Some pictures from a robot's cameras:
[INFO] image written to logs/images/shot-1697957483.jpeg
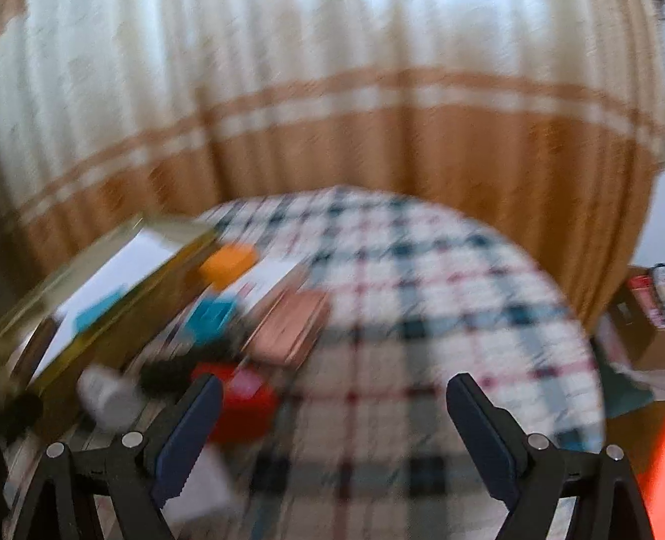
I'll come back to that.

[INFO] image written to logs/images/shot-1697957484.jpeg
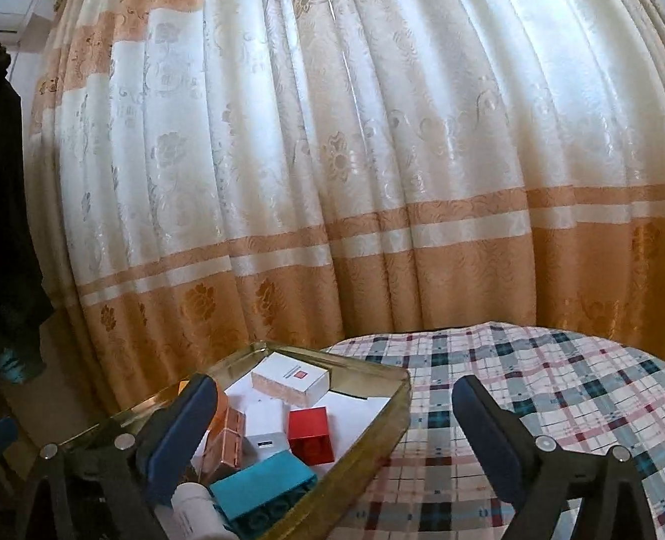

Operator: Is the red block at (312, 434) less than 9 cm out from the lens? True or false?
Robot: False.
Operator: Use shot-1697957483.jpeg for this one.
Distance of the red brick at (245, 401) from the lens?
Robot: 14.5 cm.
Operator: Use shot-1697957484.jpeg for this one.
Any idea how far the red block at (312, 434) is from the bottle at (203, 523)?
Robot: 10.6 cm.
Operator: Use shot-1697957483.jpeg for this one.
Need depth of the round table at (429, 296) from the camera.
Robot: 23.5 cm.
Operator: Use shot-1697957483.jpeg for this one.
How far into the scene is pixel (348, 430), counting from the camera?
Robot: 15.4 cm.
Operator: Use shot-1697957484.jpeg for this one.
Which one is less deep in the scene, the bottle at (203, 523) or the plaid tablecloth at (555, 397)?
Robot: The bottle.
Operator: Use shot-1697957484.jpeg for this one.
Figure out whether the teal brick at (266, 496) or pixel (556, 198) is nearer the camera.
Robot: The teal brick at (266, 496).
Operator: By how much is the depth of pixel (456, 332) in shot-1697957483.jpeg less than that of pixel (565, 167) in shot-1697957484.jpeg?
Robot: 15.3 cm.
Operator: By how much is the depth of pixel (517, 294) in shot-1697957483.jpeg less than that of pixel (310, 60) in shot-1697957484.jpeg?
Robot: 23.3 cm.
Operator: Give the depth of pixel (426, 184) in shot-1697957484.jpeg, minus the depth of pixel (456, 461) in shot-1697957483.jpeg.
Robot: 29.6 cm.
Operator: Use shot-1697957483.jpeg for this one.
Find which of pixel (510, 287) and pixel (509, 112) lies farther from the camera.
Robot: Pixel (509, 112).
